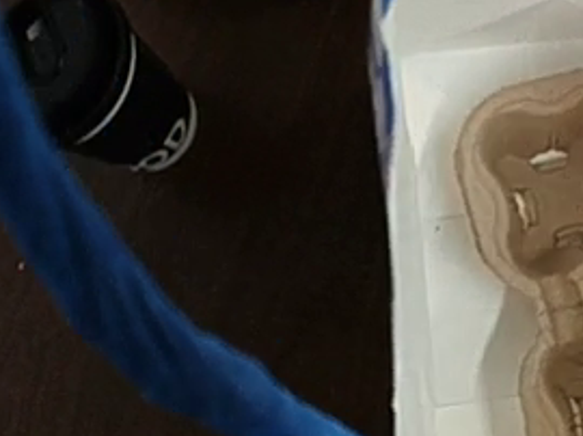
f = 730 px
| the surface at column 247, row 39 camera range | 18 in |
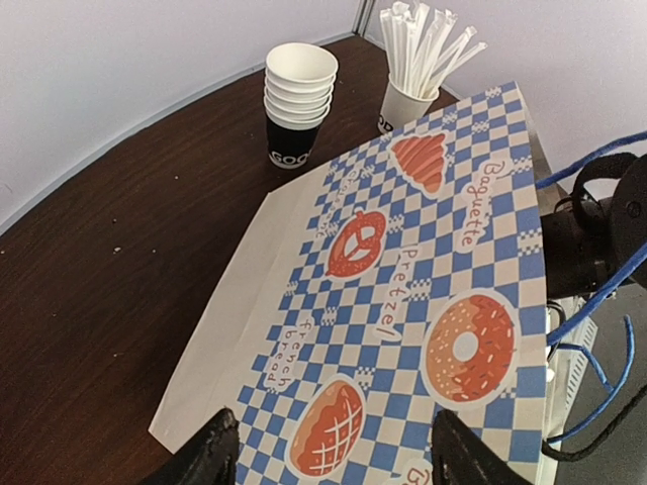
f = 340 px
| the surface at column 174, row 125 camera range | 20 in |
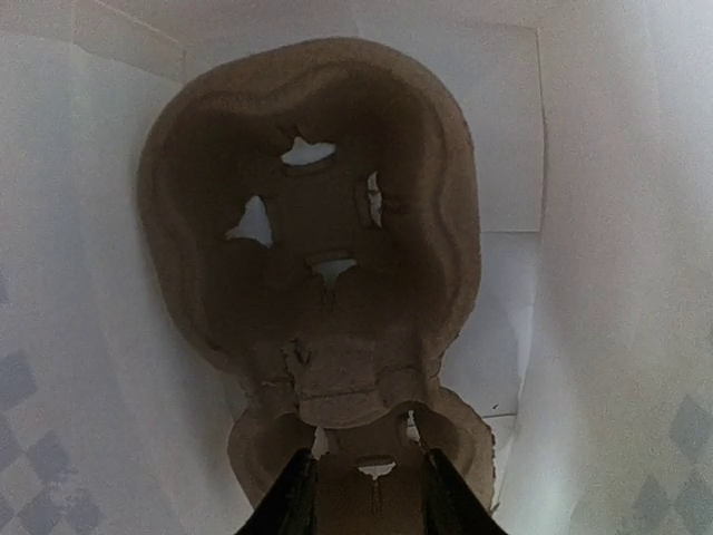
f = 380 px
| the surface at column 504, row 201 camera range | 6 in |
